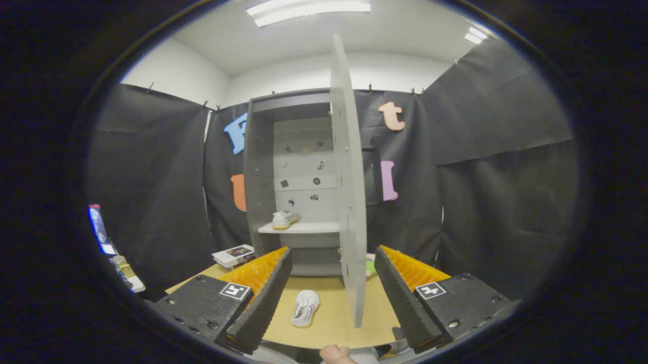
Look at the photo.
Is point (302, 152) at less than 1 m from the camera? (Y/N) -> Y
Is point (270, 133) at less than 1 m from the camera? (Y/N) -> Y
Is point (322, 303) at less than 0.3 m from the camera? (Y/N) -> N
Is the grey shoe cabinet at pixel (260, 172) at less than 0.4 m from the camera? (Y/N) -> N
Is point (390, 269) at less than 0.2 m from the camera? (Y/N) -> Y
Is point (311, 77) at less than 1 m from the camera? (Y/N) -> N
